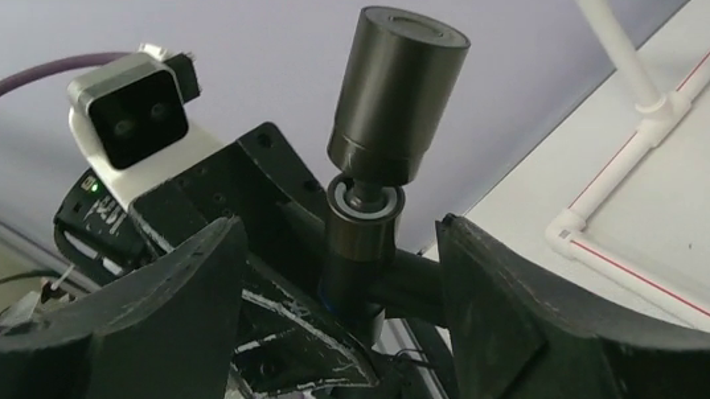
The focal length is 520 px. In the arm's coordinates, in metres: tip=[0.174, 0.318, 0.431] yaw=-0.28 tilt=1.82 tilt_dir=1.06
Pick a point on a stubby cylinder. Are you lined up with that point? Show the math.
Stubby cylinder: pixel (407, 57)
Spot straight below the gripper: below the picture
Error right in the picture ≈ 0.045 m
Error up in the picture ≈ 0.005 m
Picture right, in the arm's axes = (cos(yaw), sin(yaw)) = (cos(-0.28), sin(-0.28)) = (0.961, -0.276)
Picture up, in the arm's axes = (-sin(yaw), cos(yaw)) = (0.276, 0.961)
Move = error right × picture right + error up × picture up = 0.045 × (0.961, -0.276) + 0.005 × (0.276, 0.961) = (0.045, -0.008) m
Goal = tip + move = (0.174, 0.318) + (0.045, -0.008) = (0.219, 0.310) m
Length of the move = √(0.045² + (-0.008)²) = 0.046 m
Lined up (within 0.02 m)? 0.046 ≥ 0.02, so no
